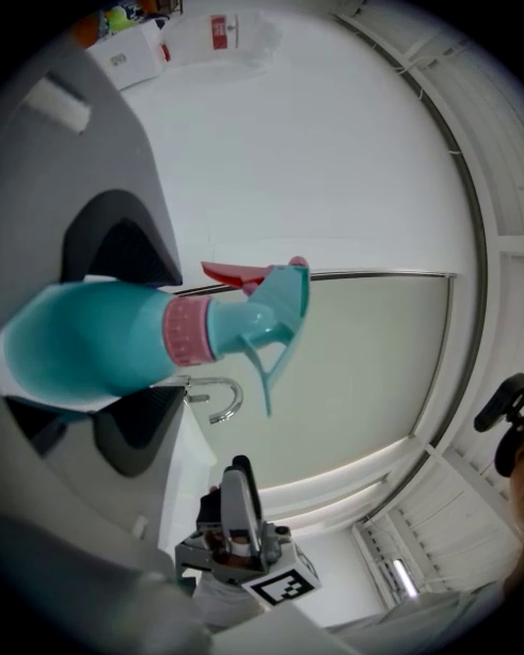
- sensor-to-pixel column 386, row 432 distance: 102.0 cm
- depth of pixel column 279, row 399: 73.7 cm
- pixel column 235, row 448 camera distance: 78.3 cm
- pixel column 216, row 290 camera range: 56.6 cm
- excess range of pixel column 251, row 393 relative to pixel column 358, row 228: 27.8 cm
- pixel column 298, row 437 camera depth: 83.3 cm
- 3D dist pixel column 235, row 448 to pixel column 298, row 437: 37.6 cm
